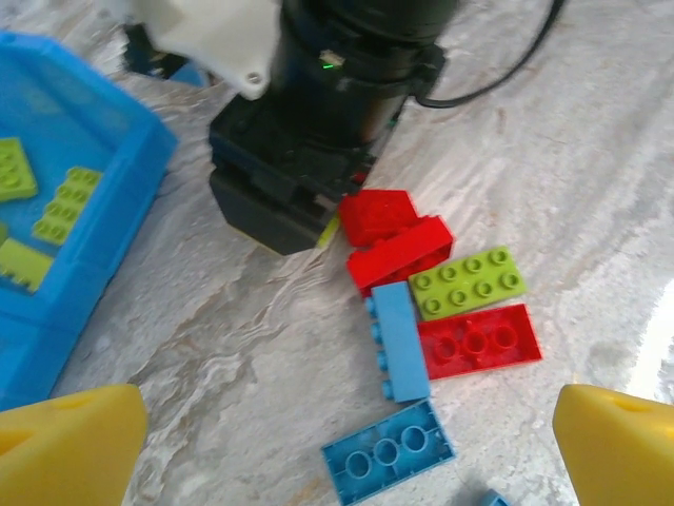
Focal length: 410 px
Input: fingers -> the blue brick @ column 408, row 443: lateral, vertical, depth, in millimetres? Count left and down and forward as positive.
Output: [-32, 110, 83]
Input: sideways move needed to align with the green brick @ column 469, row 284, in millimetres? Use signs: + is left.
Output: -74
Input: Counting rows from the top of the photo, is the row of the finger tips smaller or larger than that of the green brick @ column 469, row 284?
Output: larger
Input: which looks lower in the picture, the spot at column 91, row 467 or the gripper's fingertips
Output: the spot at column 91, row 467
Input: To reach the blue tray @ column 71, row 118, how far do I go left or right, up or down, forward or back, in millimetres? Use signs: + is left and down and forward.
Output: [205, -31, 245]
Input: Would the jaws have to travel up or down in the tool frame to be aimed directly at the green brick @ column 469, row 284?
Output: down
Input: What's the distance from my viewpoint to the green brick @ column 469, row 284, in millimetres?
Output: 252
